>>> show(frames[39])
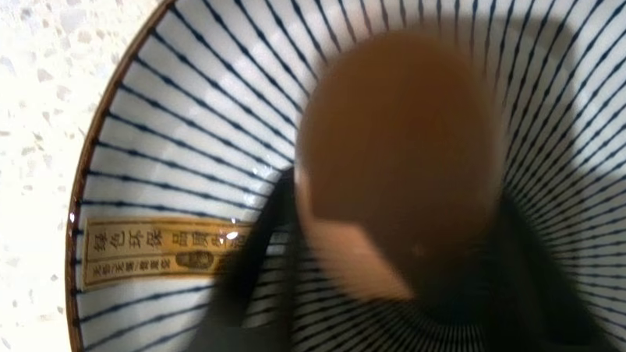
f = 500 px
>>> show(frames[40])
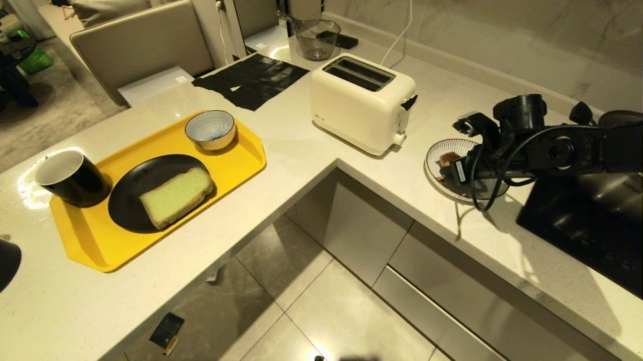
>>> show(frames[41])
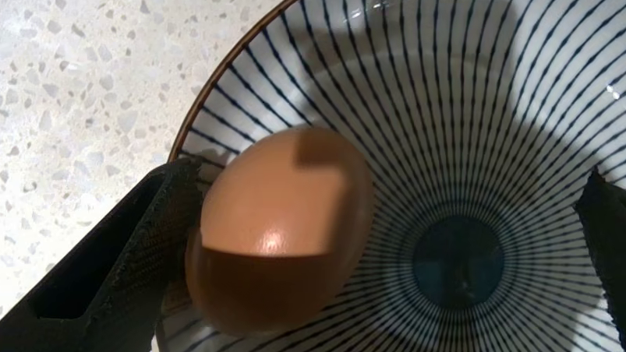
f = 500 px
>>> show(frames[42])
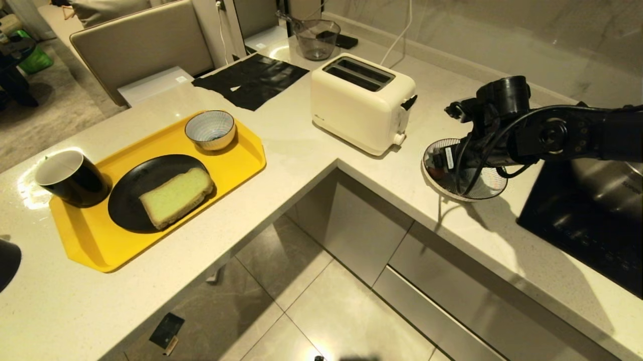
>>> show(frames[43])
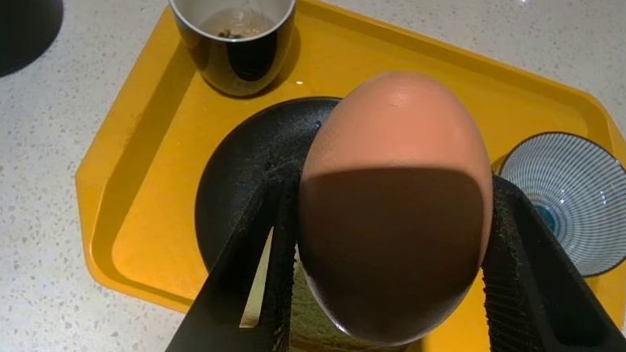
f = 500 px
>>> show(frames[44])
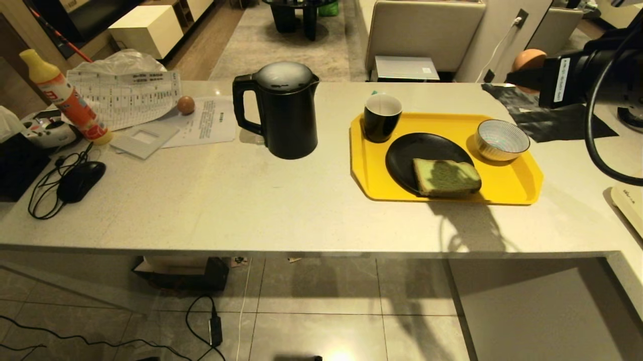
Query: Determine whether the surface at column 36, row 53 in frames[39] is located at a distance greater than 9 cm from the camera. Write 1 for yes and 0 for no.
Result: 1
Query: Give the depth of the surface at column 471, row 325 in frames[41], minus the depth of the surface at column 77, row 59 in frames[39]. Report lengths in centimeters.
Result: 2.8
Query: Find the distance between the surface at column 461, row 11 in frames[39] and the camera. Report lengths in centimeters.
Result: 13.7
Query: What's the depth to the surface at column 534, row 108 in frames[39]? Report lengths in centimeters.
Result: 14.0
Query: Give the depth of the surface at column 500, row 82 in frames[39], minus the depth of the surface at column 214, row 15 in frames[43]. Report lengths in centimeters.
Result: -27.2
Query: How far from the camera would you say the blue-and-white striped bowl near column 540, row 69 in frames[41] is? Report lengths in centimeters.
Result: 16.0
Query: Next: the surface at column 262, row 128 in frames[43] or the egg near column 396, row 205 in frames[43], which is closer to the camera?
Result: egg near column 396, row 205 in frames[43]
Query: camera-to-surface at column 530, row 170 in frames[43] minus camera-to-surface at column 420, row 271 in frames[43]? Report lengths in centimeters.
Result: 27.5
